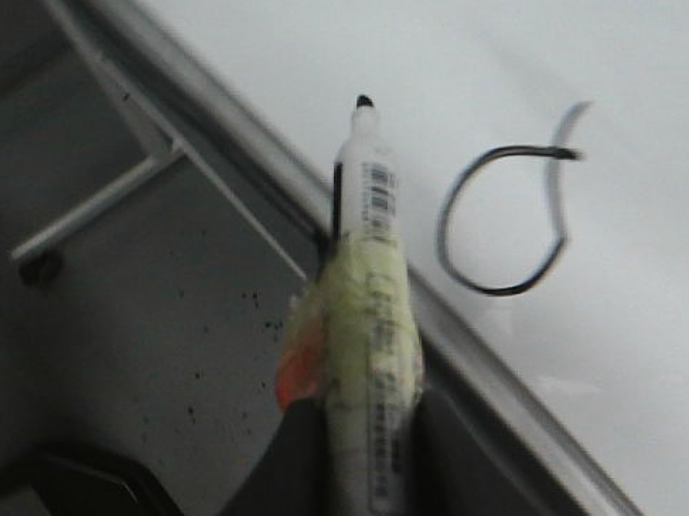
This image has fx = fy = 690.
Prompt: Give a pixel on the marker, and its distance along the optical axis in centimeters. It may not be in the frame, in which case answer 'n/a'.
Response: x=368, y=263, 12cm

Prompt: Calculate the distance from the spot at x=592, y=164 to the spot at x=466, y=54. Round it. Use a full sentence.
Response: Between the spot at x=592, y=164 and the spot at x=466, y=54, the distance is 6cm.

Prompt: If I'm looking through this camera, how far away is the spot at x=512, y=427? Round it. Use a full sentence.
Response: The camera is separated from the spot at x=512, y=427 by 28cm.

